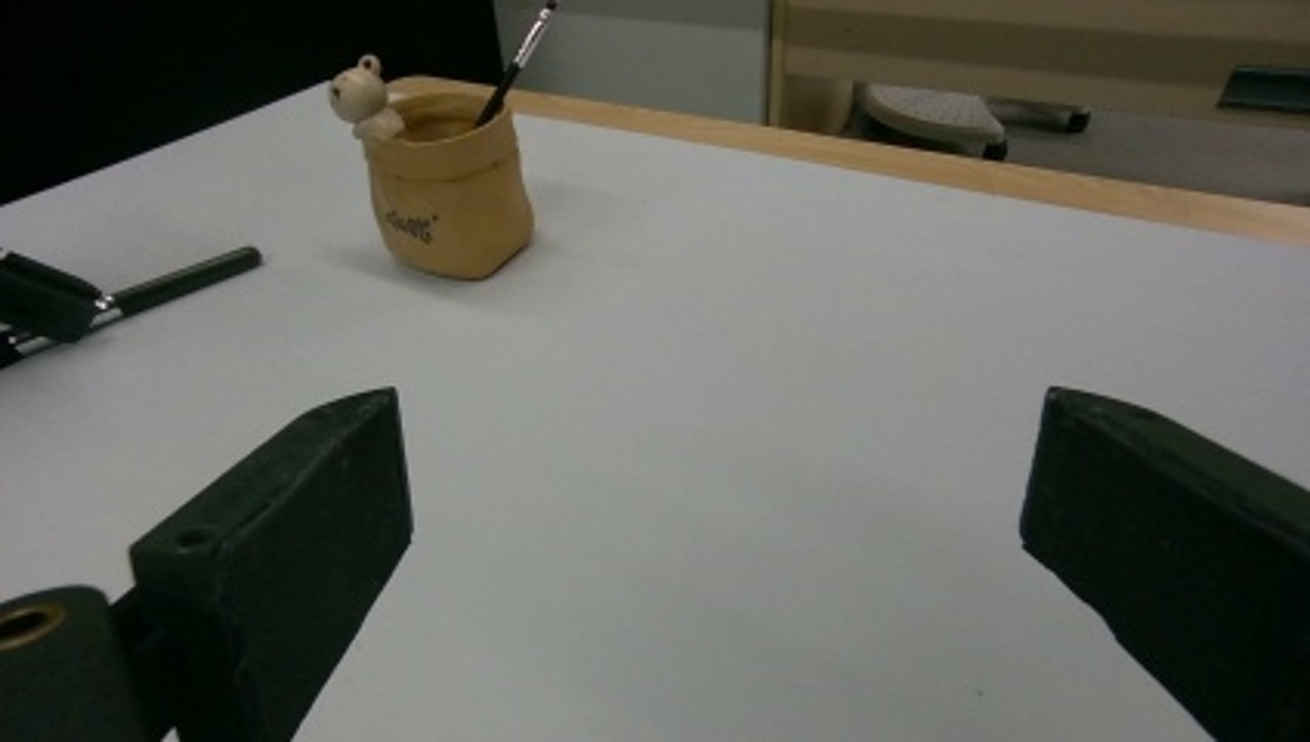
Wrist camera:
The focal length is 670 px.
In this image, is the tan cup @ 452,208 narrower than 50 mm? Reply YES or NO.
NO
What distance is the tan cup @ 452,208 from the camera at?
I'd estimate 332 mm.
the depth at the pen @ 122,304?
It's about 349 mm away.
